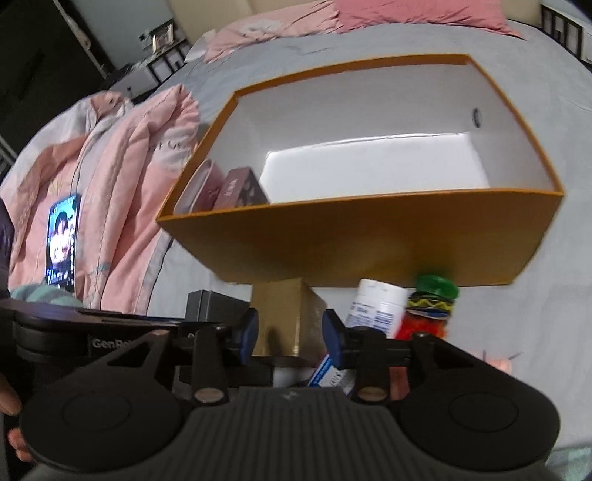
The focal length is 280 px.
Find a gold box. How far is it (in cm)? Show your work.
Pixel: (289, 318)
Edge pixels: (286, 356), (289, 279)
Size in pixels = √((289 − 286)² + (356 − 279)²) = 77 px
Physical size ≈ 5.6 cm
Distance = focal length × physical size / size in pixels = 280 × 5.6 / 77 = 20.4 cm
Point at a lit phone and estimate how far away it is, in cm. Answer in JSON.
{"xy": [63, 241], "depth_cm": 31.2}
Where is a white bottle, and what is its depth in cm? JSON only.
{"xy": [377, 303], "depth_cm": 19.9}
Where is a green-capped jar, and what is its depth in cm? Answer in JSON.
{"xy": [433, 296], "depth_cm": 18.4}
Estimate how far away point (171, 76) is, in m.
1.24
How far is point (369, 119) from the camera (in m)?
0.32
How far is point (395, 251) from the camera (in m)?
0.18
